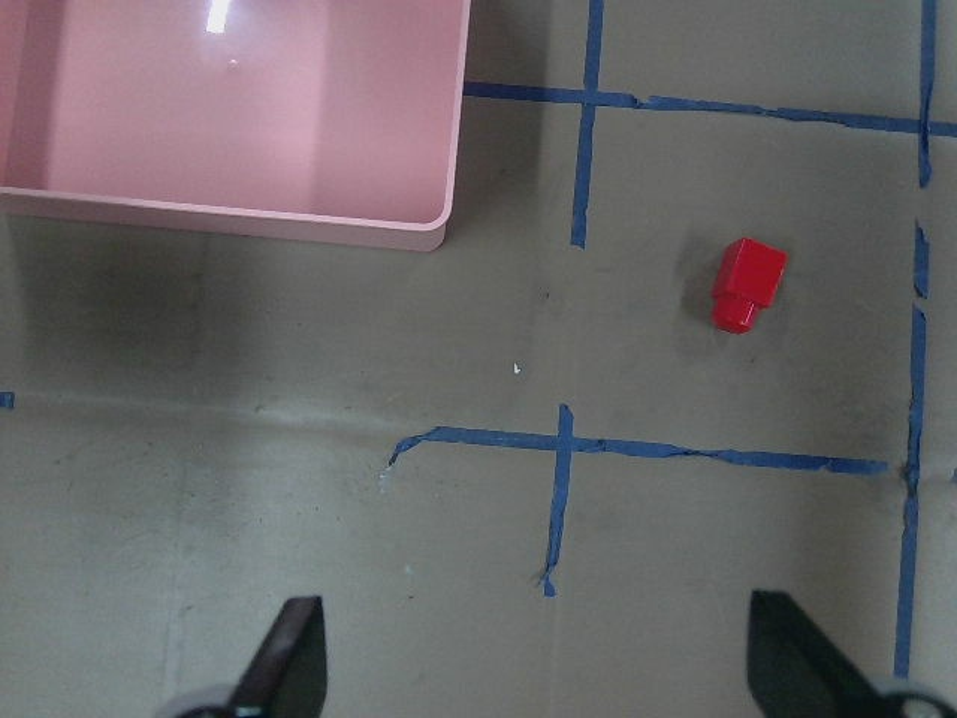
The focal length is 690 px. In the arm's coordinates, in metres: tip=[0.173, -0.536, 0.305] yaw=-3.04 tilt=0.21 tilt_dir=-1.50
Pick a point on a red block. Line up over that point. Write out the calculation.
Red block: at (748, 283)
Going straight down, the gripper lands at: (500, 497)
Error right in the image ≈ 0.161 m
Error up in the image ≈ 0.135 m
Image right, in the arm's axes = (cos(yaw), sin(yaw)) = (cos(-3.04), sin(-3.04)) = (-0.995, -0.101)
Image up, in the arm's axes = (-sin(yaw), cos(yaw)) = (0.101, -0.995)
Move = error right · image right + error up · image up = 0.161 · (-0.995, -0.101) + 0.135 · (0.101, -0.995) = (-0.147, -0.151) m
New position = tip + move = (0.173, -0.536) + (-0.147, -0.151) = (0.026, -0.687) m
Distance to move = √((-0.147)² + (-0.151)²) = 0.211 m
Lined up already (within 0.02 m)? 0.211 ≥ 0.02, so no
